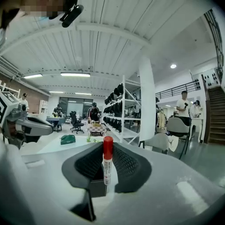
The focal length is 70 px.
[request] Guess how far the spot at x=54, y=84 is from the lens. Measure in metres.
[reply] 3.22 m.
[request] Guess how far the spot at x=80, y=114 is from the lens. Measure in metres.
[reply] 4.47 m.
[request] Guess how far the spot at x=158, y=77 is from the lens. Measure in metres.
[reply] 5.21 m.
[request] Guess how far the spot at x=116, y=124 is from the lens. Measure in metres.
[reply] 1.55 m.
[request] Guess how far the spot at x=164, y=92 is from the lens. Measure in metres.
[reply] 5.01 m.
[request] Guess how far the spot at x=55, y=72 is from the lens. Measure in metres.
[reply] 1.96 m.
